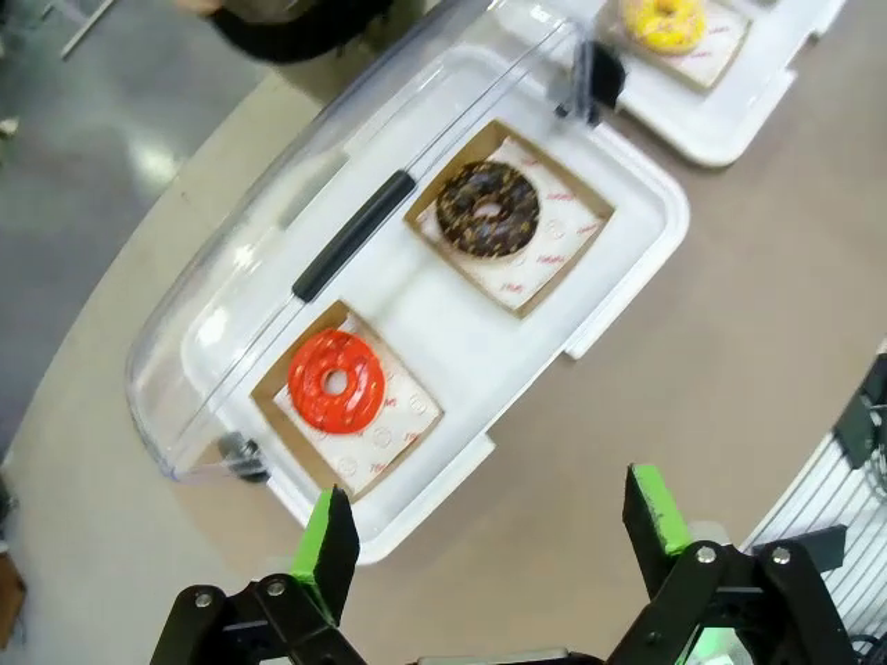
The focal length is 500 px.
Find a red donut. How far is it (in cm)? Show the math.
Pixel: (330, 352)
Opposite edges: (300, 346), (371, 418)
Size in the image = sqrt((371 - 300)^2 + (418 - 346)^2) = 101 px
Actual size ≈ 9.2 cm
Distance from the camera = focal length * actual size / size in the image = 500 * 9.2 / 101 = 45.5 cm
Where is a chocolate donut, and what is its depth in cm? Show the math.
Pixel: (485, 183)
Opposite edges: (437, 209), (539, 209)
Size in the image = 539 - 437 = 102 px
Actual size ≈ 8.9 cm
Distance from the camera = focal length * actual size / size in the image = 500 * 8.9 / 102 = 43.6 cm
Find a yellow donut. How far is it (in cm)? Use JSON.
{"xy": [670, 27], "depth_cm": 40.6}
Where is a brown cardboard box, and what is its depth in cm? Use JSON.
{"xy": [488, 139], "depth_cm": 44.3}
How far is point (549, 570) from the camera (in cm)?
41.8
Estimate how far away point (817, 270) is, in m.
0.396
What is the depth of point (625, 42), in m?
0.421
